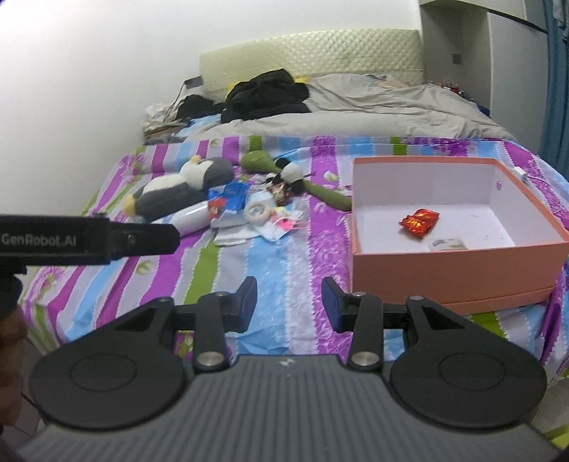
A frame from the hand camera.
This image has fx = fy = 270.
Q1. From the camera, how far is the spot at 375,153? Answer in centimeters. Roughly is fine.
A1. 77 cm

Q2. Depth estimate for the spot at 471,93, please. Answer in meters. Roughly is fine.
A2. 1.60 m

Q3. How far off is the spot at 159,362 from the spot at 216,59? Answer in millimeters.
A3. 2350 mm

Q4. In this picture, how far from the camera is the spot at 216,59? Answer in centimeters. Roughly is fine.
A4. 185 cm

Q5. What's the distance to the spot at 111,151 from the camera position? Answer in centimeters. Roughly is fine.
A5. 146 cm

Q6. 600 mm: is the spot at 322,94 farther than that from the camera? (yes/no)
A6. yes

